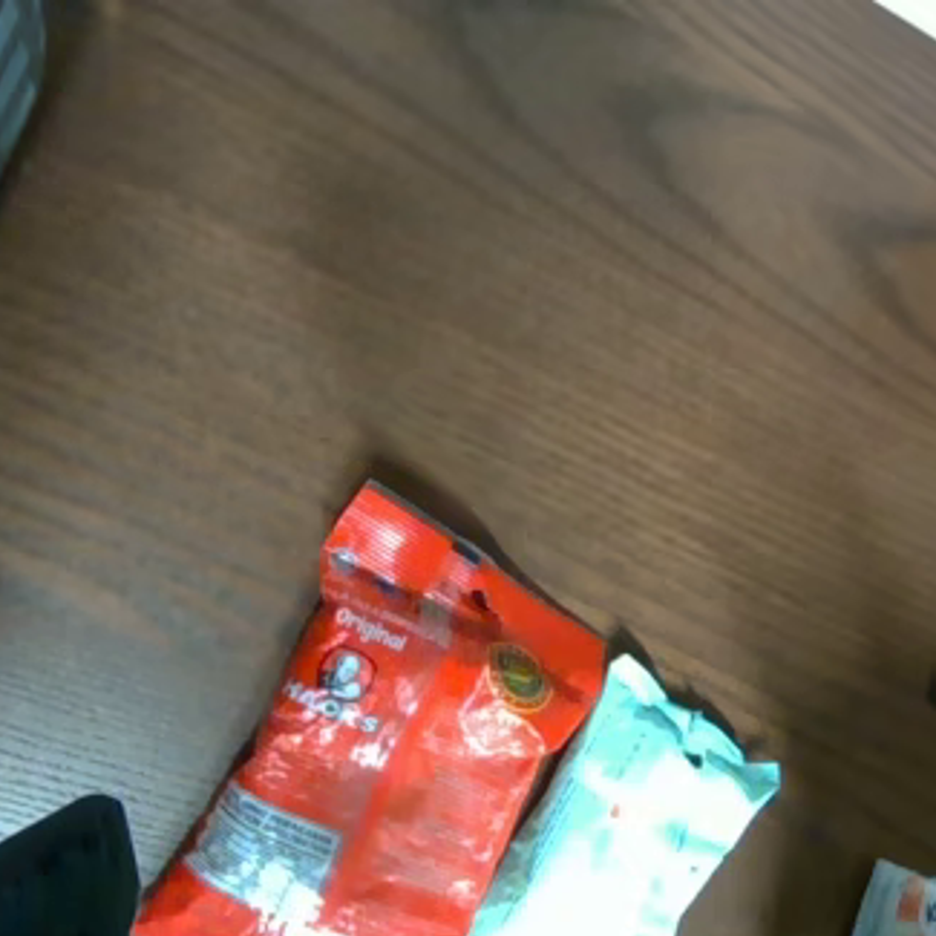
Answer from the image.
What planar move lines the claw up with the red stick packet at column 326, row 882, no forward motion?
left by 0.065 metres / down by 0.162 metres
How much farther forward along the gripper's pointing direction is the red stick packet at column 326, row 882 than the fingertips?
around 0.145 metres
